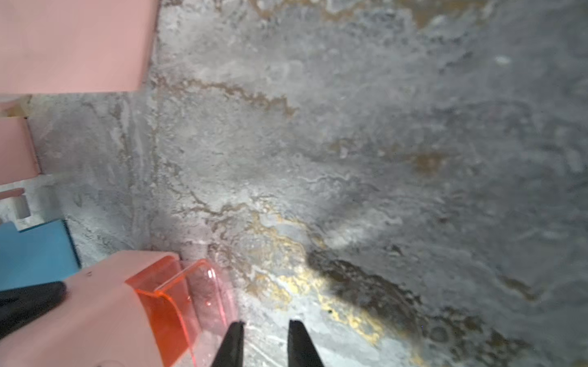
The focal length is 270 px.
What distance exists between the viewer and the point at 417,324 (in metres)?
0.096

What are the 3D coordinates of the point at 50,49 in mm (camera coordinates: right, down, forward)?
(-85, -44, 88)

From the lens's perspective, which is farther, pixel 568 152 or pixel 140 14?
pixel 140 14

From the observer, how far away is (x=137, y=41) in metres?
0.112

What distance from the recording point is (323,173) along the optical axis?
98mm

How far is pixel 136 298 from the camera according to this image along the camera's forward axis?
11.4 cm

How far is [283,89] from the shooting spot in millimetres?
97

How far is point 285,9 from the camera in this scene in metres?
0.090

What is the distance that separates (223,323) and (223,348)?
7.4cm

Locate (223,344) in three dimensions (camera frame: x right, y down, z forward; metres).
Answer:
(-0.021, 0.045, 0.080)

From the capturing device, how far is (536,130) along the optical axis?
2.76 inches

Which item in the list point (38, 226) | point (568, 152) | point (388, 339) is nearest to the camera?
point (568, 152)

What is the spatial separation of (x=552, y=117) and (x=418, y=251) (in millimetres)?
45

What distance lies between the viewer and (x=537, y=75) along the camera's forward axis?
68 mm

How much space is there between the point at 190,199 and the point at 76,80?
0.066m

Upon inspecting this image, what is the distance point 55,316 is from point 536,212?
6.42 inches

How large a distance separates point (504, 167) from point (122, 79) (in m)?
0.143

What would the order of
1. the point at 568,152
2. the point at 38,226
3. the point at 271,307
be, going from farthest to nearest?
the point at 38,226 → the point at 271,307 → the point at 568,152

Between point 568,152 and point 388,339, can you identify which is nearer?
point 568,152

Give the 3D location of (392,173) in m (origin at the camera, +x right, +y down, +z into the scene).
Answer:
(0.030, -0.003, 0.087)

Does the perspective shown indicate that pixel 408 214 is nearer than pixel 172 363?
Yes

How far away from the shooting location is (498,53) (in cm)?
7.0

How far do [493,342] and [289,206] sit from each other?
0.073 m
